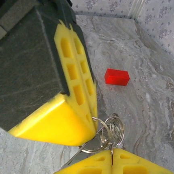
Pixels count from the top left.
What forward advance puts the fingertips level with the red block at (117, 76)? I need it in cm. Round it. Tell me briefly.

The approach-axis offset between the TCP and the red block at (117, 76) is 32 centimetres.

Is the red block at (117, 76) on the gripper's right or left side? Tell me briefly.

Relative to my fingers, the red block at (117, 76) is on my right.

